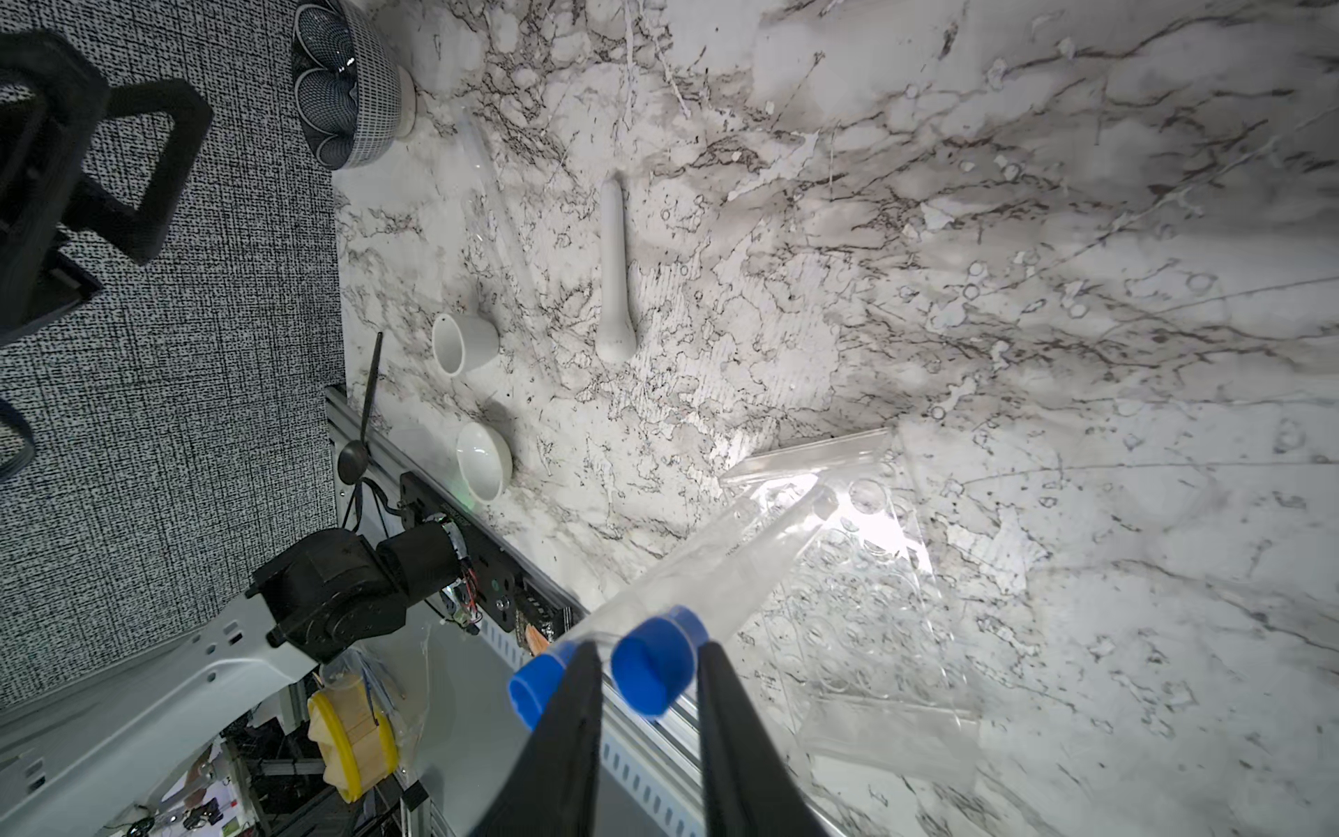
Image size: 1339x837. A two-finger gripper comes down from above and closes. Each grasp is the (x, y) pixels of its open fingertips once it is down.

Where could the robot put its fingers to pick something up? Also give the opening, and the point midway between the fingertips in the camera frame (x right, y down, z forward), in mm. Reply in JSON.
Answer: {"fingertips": [[472, 297], [486, 383]], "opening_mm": 65, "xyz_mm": [-136, -46, 375]}

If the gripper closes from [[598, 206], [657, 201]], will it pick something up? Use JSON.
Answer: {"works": false, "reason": "off_balance"}

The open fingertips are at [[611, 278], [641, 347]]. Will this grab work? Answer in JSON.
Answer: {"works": false, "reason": "too_narrow"}

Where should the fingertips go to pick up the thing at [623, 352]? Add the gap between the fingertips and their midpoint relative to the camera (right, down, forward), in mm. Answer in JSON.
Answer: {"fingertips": [[599, 274], [642, 271]], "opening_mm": 34, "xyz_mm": [-18, -73, 283]}

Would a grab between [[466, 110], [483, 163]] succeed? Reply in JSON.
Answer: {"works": false, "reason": "finger_hits_object"}

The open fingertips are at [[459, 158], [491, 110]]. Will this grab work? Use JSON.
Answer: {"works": true}

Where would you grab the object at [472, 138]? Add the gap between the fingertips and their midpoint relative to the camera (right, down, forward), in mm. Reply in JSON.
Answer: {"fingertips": [[464, 161], [491, 122]], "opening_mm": 41, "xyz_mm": [-125, -177, 342]}

